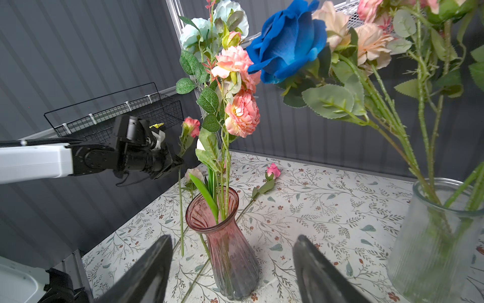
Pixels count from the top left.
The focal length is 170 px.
Between the deep blue rose seen at <291, 41> and the pink vase, the object the gripper's fingertips would have to travel farther to reach is the pink vase.
Vertical direction in the photo, the pink vase to the pink rose seen at <242, 120>: up.
The gripper is, relative to the pink rose seen at <242, 120> in this image, on the left.
